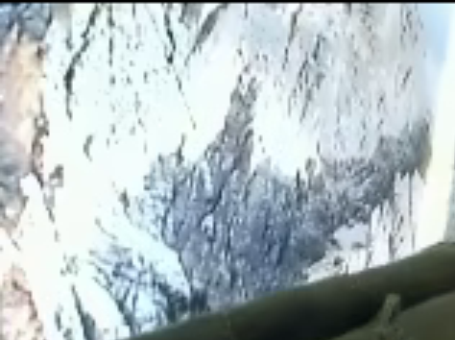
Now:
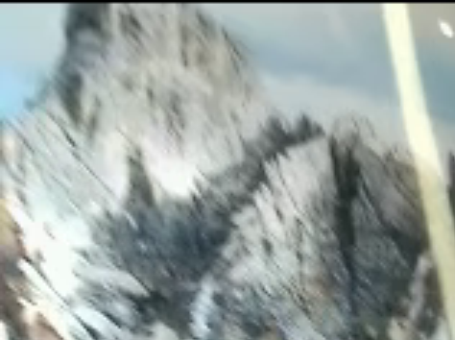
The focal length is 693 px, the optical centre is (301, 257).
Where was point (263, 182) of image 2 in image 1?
[388, 201]
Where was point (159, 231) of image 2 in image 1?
[238, 208]
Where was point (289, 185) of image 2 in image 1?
[415, 216]
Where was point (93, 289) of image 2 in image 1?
[115, 258]
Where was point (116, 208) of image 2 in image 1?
[192, 152]
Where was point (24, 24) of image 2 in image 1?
out of view
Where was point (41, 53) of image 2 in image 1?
out of view
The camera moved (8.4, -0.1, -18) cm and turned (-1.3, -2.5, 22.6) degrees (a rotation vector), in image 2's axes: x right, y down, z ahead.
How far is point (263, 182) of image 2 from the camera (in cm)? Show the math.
Match in image 1: (388, 201)
Lens distortion: small
Corrected for the turn = (388, 201) rotated by (1.3, 2.5, -22.6) degrees = (387, 150)
Shift in x = 387 − 263 = 124 px
Pixels from centre = 387 − 301 = 86 px
Depth = (focal length × move right − pixels from centre × move ahead) / shift = (693 × 8.4 − 86 × (-18)) / 124 = (5821.2 − (-1548)) / 124 = 7369.2 / 124 = 59.4 cm
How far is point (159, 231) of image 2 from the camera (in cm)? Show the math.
Match in image 1: (238, 208)
Lens distortion: small
Corrected for the turn = (238, 208) rotated by (1.3, 2.5, -22.6) degrees = (251, 215)
Shift in x = 251 − 159 = 92 px
Pixels from centre = 251 − 301 = -50 px
Depth = (focal length × move right − pixels from centre × move ahead) / shift = (693 × 8.4 − (-50) × (-18)) / 92 = (5821.2 − 900) / 92 = 4921.2 / 92 = 53.5 cm
